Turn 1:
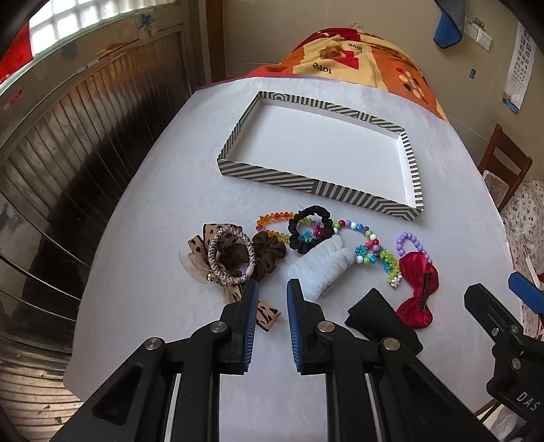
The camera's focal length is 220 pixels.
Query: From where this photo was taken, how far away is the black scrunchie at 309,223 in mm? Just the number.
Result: 282
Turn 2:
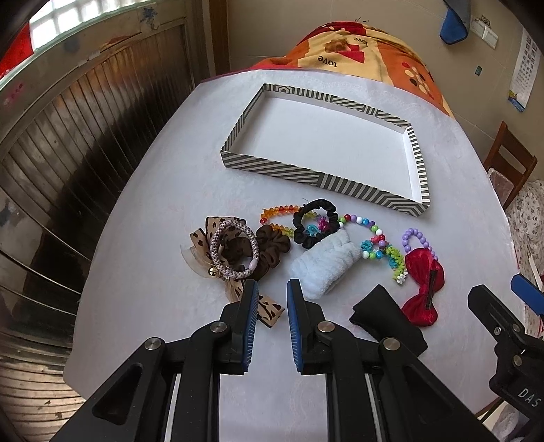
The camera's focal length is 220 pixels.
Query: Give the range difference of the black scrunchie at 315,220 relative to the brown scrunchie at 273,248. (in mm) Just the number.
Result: 43
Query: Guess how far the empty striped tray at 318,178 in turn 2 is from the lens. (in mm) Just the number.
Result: 288
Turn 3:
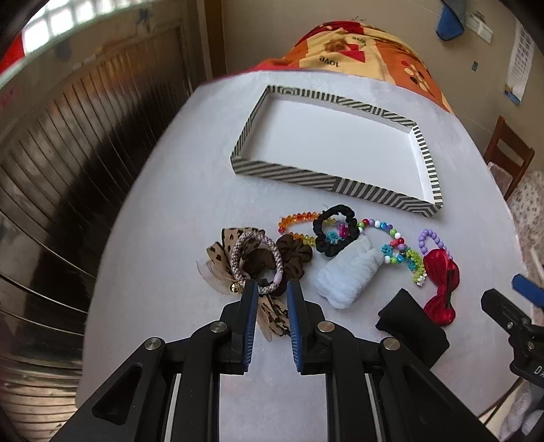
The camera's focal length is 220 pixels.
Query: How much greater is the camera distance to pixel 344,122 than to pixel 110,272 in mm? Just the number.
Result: 166
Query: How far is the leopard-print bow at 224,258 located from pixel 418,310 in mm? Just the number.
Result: 220
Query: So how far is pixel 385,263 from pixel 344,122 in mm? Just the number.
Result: 296
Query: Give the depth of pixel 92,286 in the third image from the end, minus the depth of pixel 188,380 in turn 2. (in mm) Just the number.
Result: 170
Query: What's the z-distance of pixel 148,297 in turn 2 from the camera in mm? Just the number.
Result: 216
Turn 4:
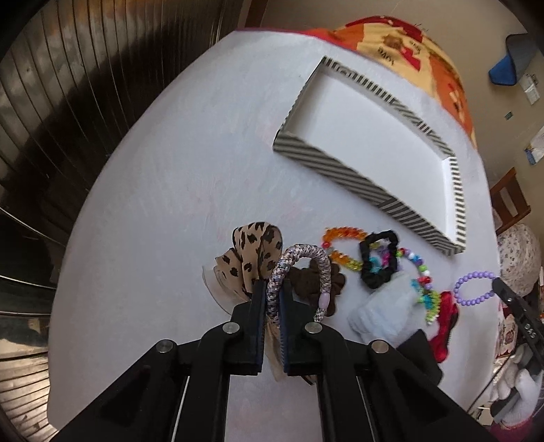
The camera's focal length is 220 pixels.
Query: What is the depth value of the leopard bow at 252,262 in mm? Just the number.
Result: 144
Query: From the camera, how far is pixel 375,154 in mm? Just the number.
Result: 281
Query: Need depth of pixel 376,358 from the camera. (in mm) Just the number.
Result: 58
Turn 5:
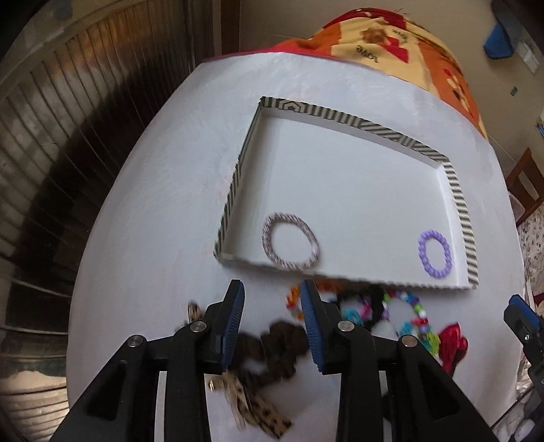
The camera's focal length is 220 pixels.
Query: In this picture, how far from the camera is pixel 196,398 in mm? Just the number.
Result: 42
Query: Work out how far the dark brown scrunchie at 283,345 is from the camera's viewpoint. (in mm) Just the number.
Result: 156
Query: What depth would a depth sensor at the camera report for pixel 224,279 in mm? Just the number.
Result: 192
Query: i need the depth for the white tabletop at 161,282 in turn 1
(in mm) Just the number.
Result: 233
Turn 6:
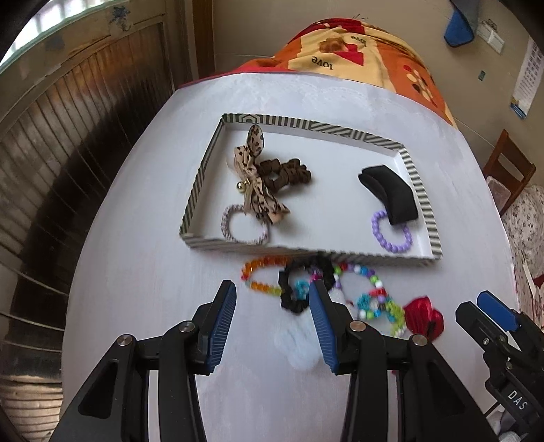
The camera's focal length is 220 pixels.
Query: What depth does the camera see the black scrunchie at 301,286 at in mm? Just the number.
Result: 221
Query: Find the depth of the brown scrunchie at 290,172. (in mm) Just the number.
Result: 267
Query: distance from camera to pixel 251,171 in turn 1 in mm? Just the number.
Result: 306
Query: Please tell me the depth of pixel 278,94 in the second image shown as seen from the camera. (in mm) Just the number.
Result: 409
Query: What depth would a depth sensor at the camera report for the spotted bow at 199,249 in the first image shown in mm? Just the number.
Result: 229
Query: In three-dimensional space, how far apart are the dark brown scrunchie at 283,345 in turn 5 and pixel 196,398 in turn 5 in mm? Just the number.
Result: 130
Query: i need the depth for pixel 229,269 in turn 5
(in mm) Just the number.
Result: 196
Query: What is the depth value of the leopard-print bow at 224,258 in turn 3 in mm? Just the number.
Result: 211
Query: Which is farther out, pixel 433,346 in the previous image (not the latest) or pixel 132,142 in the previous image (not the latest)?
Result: pixel 132,142 in the previous image (not the latest)
